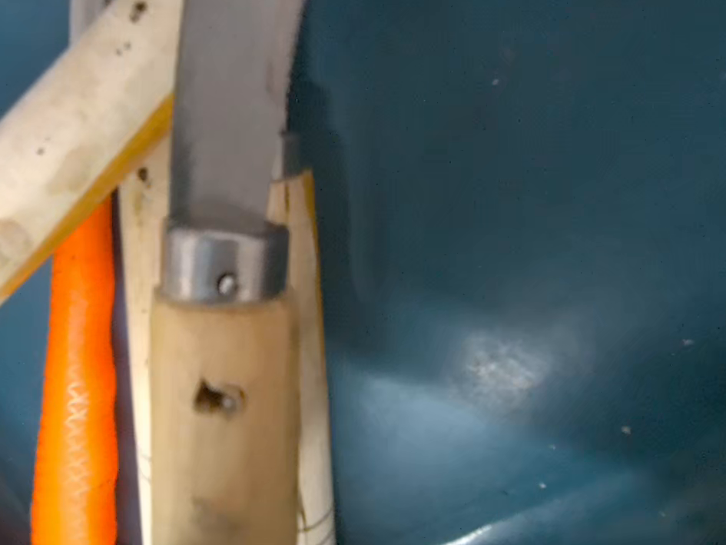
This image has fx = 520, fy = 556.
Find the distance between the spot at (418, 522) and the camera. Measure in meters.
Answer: 0.140 m.
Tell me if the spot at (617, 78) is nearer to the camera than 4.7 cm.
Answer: No.
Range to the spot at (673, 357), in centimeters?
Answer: 12.1 cm.
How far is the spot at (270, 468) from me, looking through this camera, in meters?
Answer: 0.065 m.
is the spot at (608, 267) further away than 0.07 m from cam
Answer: Yes.
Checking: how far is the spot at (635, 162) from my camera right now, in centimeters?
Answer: 11.1 cm.
